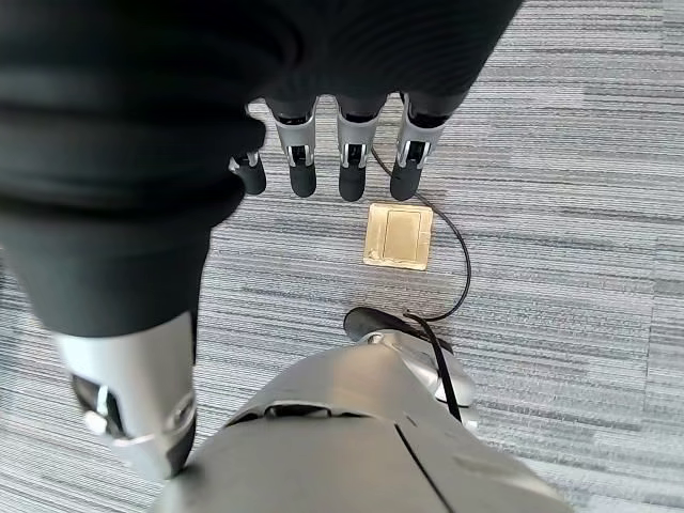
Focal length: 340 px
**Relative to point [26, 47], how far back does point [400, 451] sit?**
From the viewpoint, point [400, 451] is farther than point [26, 47] by approximately 0.062 meters.

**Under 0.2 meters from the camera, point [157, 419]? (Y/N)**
Y.

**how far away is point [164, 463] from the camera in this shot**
The depth of point [164, 463] is 0.075 meters.

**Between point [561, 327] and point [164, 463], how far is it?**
Taking depth into account, point [164, 463] and point [561, 327] are 0.617 meters apart.

